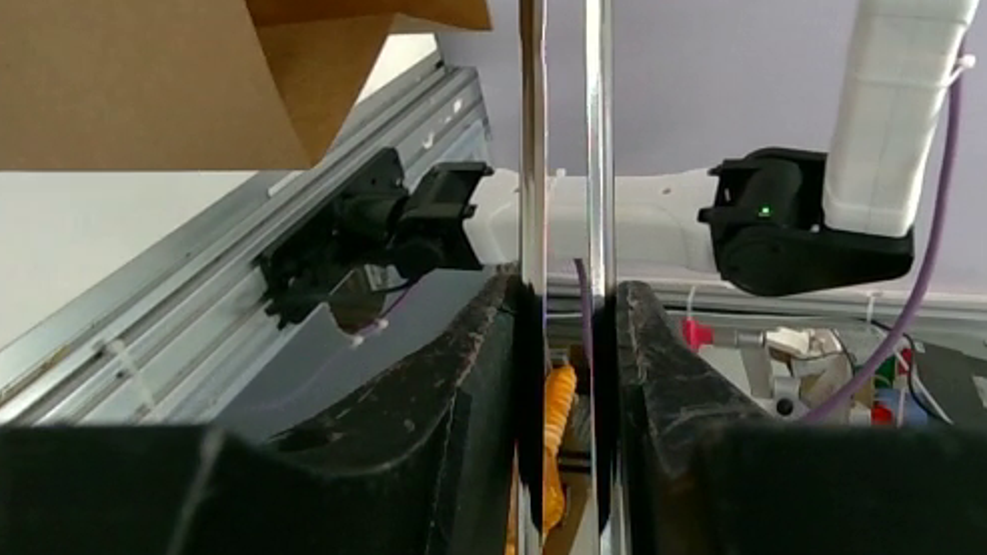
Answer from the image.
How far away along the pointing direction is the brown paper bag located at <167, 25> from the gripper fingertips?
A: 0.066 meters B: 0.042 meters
A

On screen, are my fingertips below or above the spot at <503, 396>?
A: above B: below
A

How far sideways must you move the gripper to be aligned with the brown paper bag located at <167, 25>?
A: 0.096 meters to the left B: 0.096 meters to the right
A

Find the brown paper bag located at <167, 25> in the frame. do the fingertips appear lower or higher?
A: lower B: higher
A

